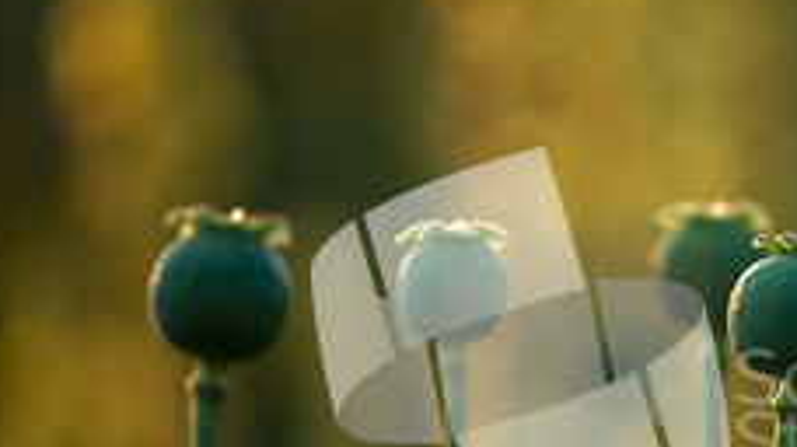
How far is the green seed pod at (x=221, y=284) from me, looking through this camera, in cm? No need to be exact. 59 cm
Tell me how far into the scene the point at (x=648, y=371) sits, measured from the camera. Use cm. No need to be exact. 63 cm
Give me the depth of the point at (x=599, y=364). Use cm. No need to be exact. 62 cm
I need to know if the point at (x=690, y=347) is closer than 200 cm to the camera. Yes
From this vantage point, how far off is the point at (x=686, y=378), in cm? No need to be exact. 65 cm
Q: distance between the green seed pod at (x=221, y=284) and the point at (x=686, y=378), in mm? 134 mm
